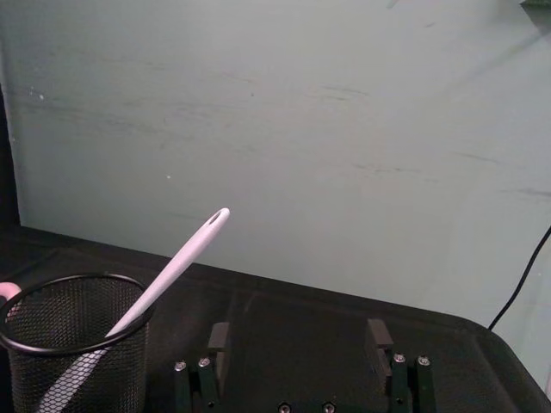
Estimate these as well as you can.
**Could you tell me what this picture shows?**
A black mesh container holding a pale pink handle stands on a dark surface in front of a scuffed grey wall, with gripper fingers at the bottom and a thin cable at the right.

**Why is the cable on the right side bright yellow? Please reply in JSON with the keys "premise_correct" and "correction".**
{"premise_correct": false, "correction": "The cable on the right is black, not bright yellow."}

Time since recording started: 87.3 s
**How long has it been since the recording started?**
It has been 87.3 s since the recording started.

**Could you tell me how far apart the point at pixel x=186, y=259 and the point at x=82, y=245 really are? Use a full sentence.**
The real-world distance between the point at pixel x=186, y=259 and the point at x=82, y=245 is approximately 0.373 meters.

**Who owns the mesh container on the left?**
I can't tell from the photo who owns it.

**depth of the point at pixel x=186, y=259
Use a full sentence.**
From the lens, the point at pixel x=186, y=259 is about 0.212 meters away.

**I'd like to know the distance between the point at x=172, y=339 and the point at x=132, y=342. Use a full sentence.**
The 3D distance between the point at x=172, y=339 and the point at x=132, y=342 comes to 0.155 meters.

